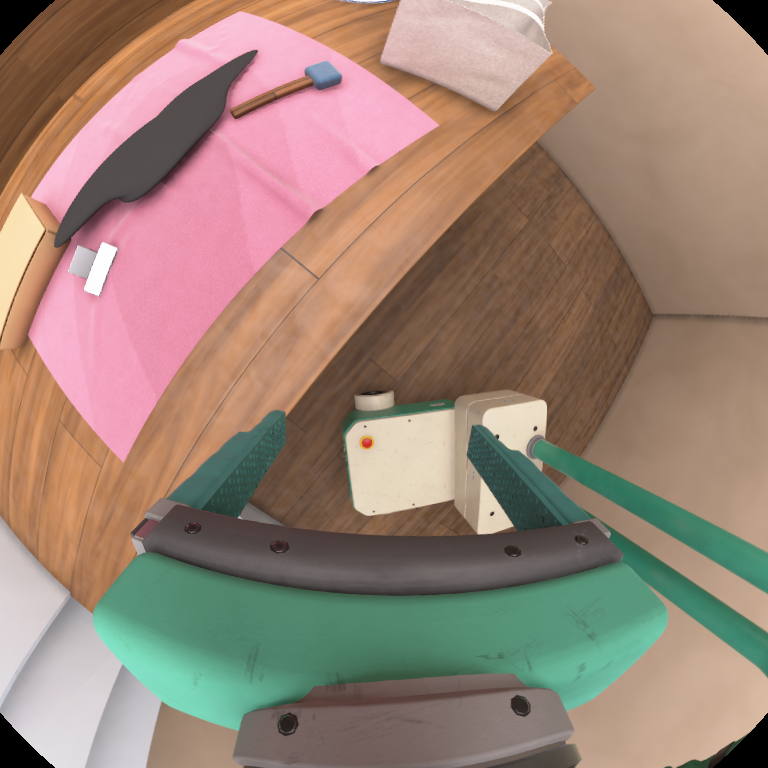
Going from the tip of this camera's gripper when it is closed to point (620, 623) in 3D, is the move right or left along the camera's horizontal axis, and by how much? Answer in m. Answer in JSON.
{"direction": "right", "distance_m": 0.053}

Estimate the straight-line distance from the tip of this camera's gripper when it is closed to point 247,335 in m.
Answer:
0.25

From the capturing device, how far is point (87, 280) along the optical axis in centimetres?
26.9

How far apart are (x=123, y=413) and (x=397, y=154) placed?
0.55m

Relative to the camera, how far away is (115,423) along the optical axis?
326 mm

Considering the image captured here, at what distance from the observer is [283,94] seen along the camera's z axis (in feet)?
0.96

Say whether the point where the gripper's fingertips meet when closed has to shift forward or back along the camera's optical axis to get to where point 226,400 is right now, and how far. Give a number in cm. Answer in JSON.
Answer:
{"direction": "forward", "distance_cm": 15.6}

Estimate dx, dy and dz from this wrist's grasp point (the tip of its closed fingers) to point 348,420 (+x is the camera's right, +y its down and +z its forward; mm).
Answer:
(-115, 87, 800)

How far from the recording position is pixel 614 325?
4.548 ft

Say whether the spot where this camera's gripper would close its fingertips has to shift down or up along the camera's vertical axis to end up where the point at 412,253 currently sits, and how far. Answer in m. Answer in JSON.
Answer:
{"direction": "up", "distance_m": 0.210}

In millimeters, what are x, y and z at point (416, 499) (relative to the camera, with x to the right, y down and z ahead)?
(115, 409, 1023)

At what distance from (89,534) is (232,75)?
0.84 metres

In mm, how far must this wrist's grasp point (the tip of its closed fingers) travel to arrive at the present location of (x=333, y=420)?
965

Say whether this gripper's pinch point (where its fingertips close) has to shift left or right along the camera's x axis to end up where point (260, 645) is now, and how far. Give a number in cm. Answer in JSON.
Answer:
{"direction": "left", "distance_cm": 1.7}

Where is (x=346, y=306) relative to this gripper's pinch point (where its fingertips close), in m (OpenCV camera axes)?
(-0.044, -0.133, 0.170)

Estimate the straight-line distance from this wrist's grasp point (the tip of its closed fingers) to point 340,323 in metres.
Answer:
0.21

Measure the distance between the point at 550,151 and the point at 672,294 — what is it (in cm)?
111.4

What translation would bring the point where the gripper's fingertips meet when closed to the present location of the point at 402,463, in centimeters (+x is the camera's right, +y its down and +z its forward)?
(6.5, 23.0, 78.5)

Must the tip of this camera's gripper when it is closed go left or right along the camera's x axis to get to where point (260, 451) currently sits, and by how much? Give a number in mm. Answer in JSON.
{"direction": "left", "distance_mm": 61}

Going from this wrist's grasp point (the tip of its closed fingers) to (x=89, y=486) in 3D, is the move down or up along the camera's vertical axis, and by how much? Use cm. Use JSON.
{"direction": "down", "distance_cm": 13.9}
